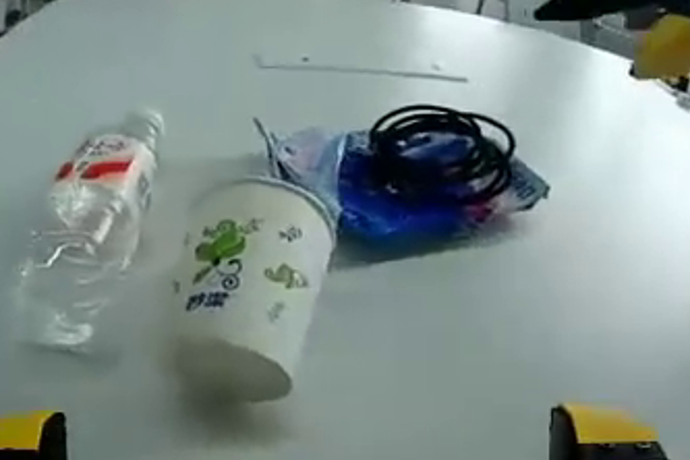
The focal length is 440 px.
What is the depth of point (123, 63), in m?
0.490
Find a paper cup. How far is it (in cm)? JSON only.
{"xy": [260, 239], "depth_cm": 17.4}
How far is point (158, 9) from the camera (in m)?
0.747
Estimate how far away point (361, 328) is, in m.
0.220
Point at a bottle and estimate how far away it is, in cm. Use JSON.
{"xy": [83, 243], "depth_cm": 18.4}
